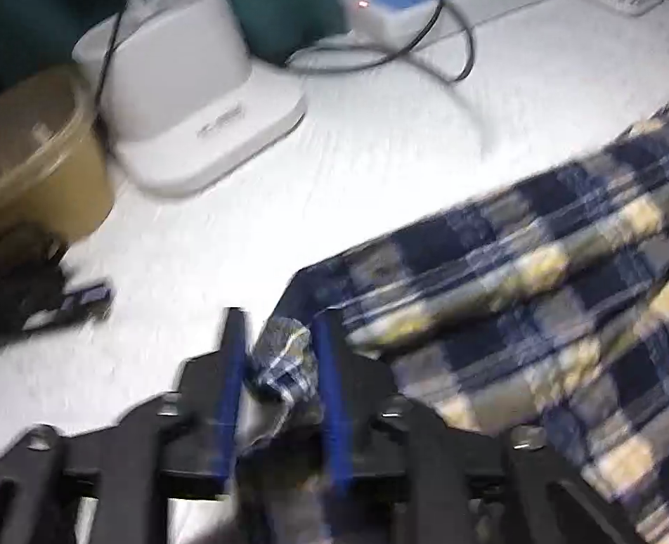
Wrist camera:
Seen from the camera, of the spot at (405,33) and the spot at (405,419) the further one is the spot at (405,33).
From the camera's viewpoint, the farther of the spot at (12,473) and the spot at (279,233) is the spot at (279,233).
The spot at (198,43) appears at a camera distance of 18cm.
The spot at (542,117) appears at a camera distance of 19cm.
